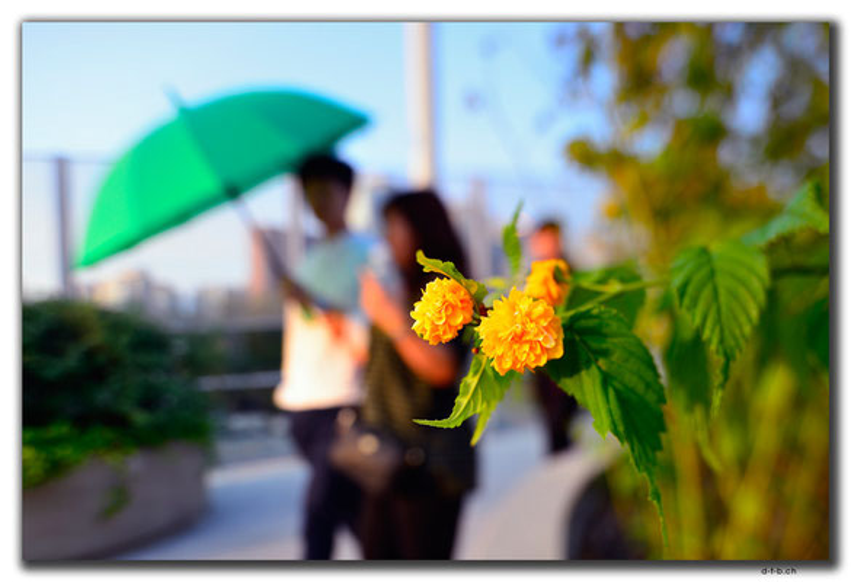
<question>How long is the green umbrella at (x=208, y=163) physically? Report lengths in metres.</question>
<answer>1.01m, roughly.</answer>
<question>What's the overall length of the handbag? Report lengths in metres.</question>
<answer>0.28m, roughly.</answer>
